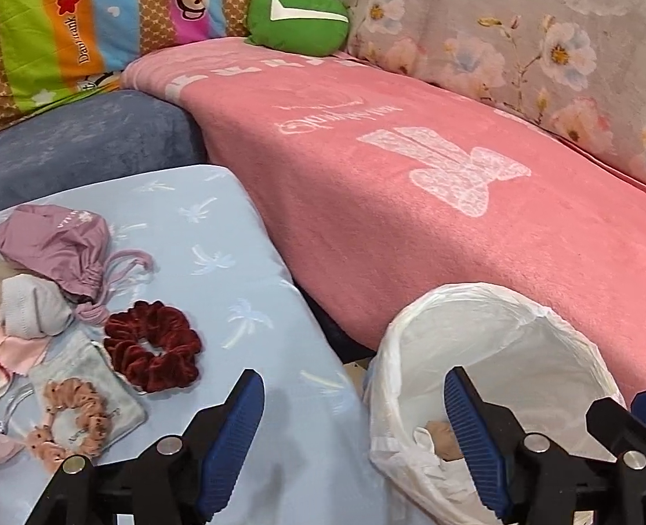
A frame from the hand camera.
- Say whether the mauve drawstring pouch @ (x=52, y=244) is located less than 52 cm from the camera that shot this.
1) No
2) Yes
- 2
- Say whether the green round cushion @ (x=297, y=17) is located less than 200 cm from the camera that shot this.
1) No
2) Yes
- 2
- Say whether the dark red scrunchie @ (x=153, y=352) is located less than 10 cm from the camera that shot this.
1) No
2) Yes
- 1
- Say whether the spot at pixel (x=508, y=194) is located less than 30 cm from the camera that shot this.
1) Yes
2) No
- 2
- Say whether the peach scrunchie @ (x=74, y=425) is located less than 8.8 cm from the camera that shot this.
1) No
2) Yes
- 1
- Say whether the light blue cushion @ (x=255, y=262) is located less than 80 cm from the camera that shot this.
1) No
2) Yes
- 2
